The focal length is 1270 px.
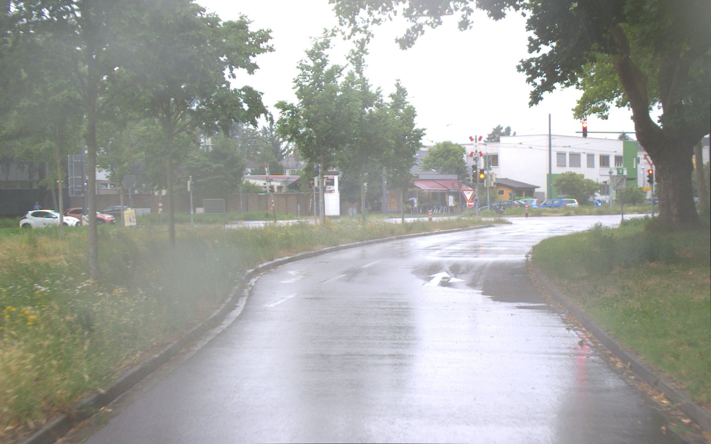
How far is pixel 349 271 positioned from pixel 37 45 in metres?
12.0

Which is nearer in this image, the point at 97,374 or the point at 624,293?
the point at 97,374

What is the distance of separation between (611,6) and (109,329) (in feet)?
49.1

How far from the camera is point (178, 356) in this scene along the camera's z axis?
12.0 metres

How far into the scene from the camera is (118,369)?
9602 millimetres

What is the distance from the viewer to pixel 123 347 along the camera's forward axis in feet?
33.5

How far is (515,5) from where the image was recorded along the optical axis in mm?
20107

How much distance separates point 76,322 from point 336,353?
145 inches

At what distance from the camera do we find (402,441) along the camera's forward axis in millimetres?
8101

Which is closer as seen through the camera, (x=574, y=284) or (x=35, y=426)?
(x=35, y=426)

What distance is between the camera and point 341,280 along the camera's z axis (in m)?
24.6

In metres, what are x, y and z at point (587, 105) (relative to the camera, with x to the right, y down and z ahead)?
(11.37, -5.42, 61.65)

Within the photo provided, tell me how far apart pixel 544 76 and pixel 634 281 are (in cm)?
588

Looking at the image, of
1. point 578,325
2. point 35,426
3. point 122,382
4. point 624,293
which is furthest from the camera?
point 624,293

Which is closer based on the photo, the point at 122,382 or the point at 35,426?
the point at 35,426

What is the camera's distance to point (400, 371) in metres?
11.2

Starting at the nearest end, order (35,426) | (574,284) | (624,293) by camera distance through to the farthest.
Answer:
1. (35,426)
2. (624,293)
3. (574,284)

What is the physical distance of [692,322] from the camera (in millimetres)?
13666

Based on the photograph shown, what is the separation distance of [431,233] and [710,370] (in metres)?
44.7

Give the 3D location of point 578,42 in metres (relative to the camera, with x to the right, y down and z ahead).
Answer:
(4.37, -3.39, 24.64)

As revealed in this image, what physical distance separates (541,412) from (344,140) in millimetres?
34271

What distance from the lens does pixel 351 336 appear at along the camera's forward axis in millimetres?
14243

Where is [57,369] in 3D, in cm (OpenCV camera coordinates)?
(-194, 99, 834)
